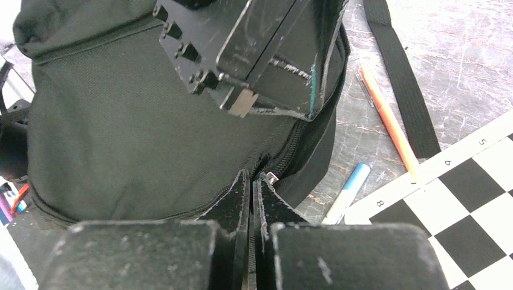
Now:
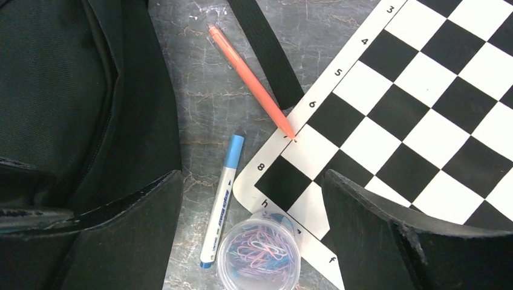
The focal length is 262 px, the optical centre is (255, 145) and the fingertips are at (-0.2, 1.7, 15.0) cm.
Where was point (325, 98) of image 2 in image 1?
[463, 161]
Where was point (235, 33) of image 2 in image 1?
[383, 79]
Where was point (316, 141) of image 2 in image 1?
[446, 197]
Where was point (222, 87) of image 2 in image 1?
[358, 120]
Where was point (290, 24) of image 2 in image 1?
[439, 87]
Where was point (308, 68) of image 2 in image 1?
[449, 129]
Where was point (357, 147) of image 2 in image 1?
[489, 219]
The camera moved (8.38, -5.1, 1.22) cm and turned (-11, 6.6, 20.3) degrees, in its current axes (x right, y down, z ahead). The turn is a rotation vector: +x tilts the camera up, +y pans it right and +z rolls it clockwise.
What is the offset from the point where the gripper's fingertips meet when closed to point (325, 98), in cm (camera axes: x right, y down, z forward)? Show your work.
Match in image 1: (463, 161)
Lens distortion: small
With the camera's turn undone = (463, 161) rotated by (11, -6.6, -20.3) degrees = (408, 47)
Parallax in x = 408 − 325 = 83 px
Pixels from centre = 408 − 255 = 153 px
Depth = (focal length × move right − pixels from centre × move ahead) / parallax = (262 × 8.38 − 153 × 1.22) / 83 = (2195.56 − 186.66) / 83 = 2008.9 / 83 = 24.2 cm
Right of the camera = (x − centre x) × depth / focal length = (325 − 255) × 24.2 / 262 = 6.5 cm
Down from the camera = (y − centre y) × depth / focal length = (98 − 145) × 24.2 / 262 = -4.3 cm
From the fingertips = (right, down, depth) − fingertips = (6.5, -4.3, 24.2) − (-0.2, 1.7, 15.0) = (6.7, -6.0, 9.2) cm
Between the fingers? no
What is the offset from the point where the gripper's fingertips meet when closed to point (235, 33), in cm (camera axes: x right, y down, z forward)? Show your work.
Match in image 1: (383, 79)
Lens distortion: small
With the camera's turn undone = (383, 79) rotated by (11, -6.6, -20.3) degrees = (317, -11)
Parallax in x = 317 − 235 = 82 px
Pixels from centre = 317 − 255 = 62 px
Depth = (focal length × move right − pixels from centre × move ahead) / parallax = (262 × 8.38 − 62 × 1.22) / 82 = (2195.56 − 75.64) / 82 = 2119.92 / 82 = 25.9 cm
Right of the camera = (x − centre x) × depth / focal length = (235 − 255) × 25.9 / 262 = -2.0 cm
Down from the camera = (y − centre y) × depth / focal length = (33 − 145) × 25.9 / 262 = -11.1 cm
From the fingertips = (right, down, depth) − fingertips = (-2.0, -11.1, 25.9) − (-0.2, 1.7, 15.0) = (-1.8, -12.8, 10.9) cm
Between the fingers? no
